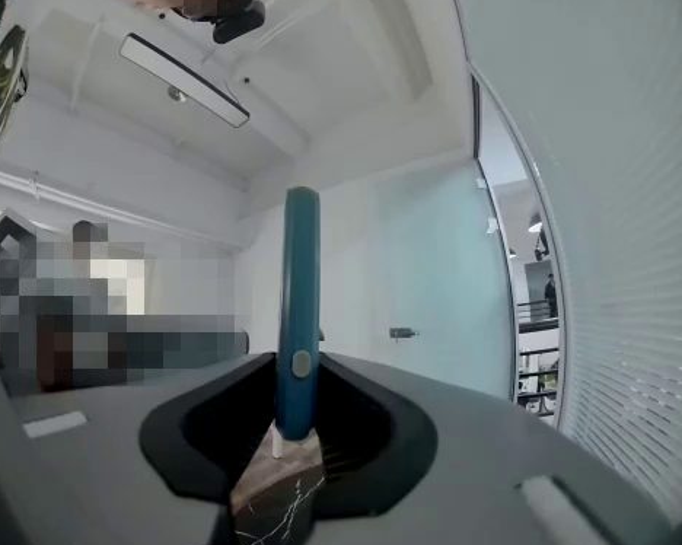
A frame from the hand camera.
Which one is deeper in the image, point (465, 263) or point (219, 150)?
point (219, 150)
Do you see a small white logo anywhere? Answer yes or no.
no
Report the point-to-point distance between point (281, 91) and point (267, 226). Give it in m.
1.67
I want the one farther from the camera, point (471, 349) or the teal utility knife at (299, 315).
point (471, 349)
